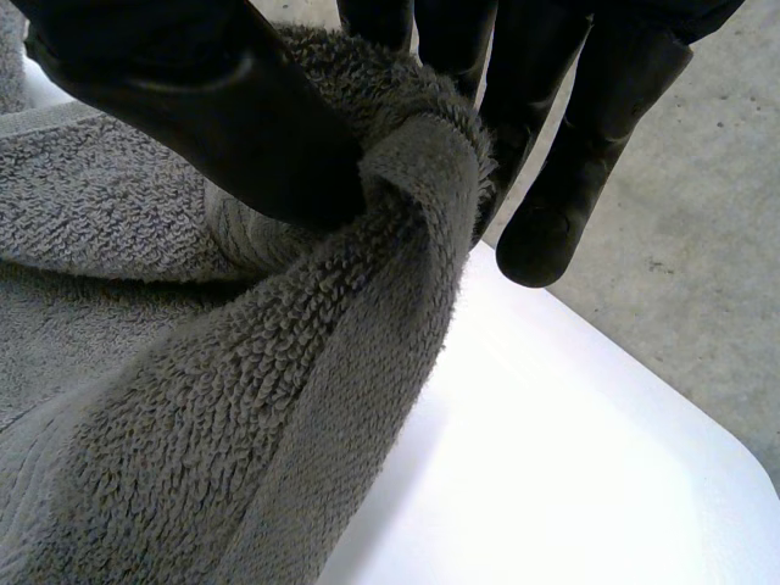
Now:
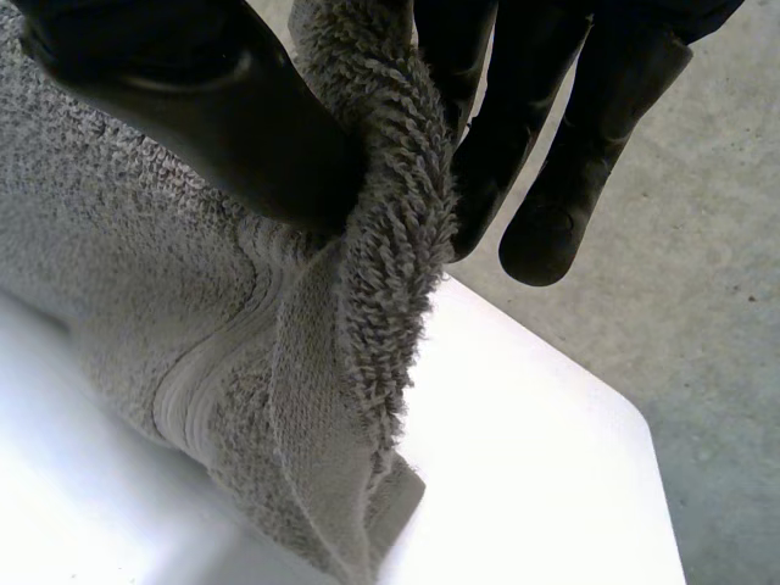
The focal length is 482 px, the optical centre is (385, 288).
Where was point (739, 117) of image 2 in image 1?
out of view
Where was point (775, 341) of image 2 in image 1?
out of view
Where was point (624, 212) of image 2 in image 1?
[760, 211]
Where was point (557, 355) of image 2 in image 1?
[653, 378]
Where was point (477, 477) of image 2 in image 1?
[583, 538]
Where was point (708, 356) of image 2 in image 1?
out of view
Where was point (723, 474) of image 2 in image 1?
out of view
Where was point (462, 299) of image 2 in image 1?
[544, 303]
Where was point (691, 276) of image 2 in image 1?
out of view
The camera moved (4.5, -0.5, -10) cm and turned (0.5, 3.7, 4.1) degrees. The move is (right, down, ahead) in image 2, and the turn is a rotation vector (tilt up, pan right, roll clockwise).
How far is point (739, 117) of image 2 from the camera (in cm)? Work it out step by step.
Same point in image 1: out of view, so can't triangulate
Estimated depth ≈ 56.7 cm
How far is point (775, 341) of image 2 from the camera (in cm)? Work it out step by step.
Same point in image 1: out of view, so can't triangulate
Estimated depth ≈ 61.8 cm
